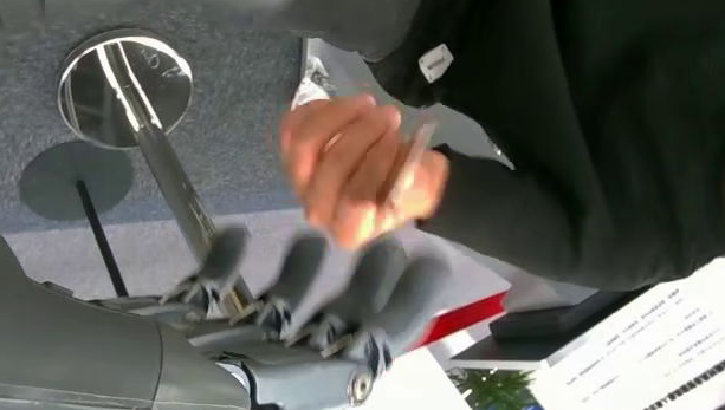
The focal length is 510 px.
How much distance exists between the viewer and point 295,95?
1521mm

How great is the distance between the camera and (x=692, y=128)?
1.948 ft

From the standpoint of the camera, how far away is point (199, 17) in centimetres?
118.0

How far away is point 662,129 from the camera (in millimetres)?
600

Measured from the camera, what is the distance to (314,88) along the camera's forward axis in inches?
58.26

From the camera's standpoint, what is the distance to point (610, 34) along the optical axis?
633mm
